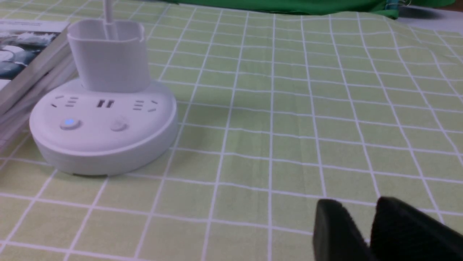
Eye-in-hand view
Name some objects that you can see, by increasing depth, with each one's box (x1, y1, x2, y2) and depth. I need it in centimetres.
1. white plastic device: [29, 0, 178, 175], 30.1 cm
2. magazine: [0, 19, 70, 115], 37.4 cm

